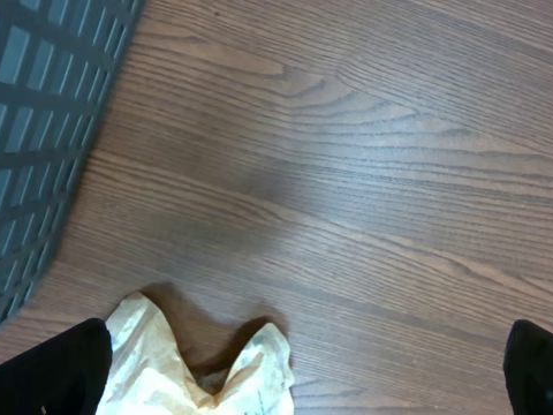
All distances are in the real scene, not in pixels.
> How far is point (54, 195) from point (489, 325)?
approximately 16.5 inches
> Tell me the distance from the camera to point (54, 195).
approximately 11.9 inches
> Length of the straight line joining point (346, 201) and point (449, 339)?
approximately 7.2 inches
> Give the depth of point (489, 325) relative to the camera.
approximately 14.6 inches
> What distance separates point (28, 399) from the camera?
approximately 2.7 inches
